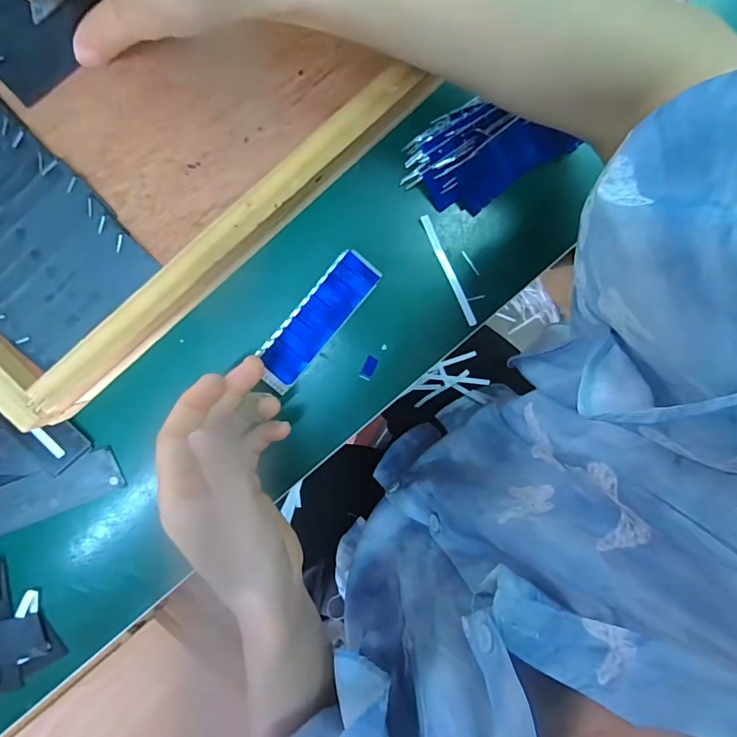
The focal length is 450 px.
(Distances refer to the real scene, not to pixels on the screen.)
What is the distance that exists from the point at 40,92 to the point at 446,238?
24.9 cm

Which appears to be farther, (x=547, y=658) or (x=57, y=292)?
(x=57, y=292)

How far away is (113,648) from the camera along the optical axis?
66.2 centimetres

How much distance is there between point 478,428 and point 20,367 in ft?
0.96

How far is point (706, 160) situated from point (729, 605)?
159mm

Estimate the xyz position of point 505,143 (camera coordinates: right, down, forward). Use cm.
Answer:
(8.5, -13.8, 27.9)

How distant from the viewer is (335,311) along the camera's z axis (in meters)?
0.28

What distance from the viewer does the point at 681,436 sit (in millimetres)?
153

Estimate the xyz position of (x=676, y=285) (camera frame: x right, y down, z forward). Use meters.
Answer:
(0.105, -0.028, 0.155)

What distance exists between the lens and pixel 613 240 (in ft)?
0.59

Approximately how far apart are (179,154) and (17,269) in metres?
0.11

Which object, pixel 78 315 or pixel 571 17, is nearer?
pixel 571 17

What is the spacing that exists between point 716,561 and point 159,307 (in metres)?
0.28

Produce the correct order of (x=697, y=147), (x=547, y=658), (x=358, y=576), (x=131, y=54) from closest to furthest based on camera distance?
(x=697, y=147)
(x=547, y=658)
(x=131, y=54)
(x=358, y=576)

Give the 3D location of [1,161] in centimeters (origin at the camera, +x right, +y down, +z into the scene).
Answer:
(-20.3, -11.4, 25.1)

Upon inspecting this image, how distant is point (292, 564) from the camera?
0.796 feet

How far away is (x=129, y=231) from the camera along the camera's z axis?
261 mm

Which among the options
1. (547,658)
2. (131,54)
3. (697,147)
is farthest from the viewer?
(131,54)

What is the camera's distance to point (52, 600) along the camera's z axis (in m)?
0.31

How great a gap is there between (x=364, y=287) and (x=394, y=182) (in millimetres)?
73

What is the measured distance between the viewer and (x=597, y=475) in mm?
199

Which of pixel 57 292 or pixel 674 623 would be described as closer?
pixel 674 623

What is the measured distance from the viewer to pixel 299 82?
25.8 cm
